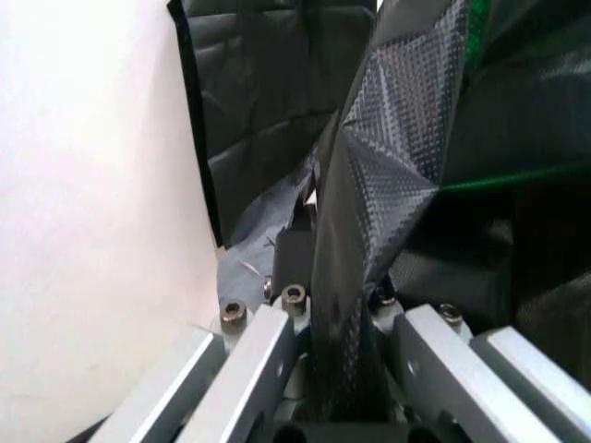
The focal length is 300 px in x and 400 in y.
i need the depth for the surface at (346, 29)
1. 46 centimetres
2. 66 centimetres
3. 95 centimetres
1
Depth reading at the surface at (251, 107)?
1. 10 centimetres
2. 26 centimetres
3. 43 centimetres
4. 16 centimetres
3
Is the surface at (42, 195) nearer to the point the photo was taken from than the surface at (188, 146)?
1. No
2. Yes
2
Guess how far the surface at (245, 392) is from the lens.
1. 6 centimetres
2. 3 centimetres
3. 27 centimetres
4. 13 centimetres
1
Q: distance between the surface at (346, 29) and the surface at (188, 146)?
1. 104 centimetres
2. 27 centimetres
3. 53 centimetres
2
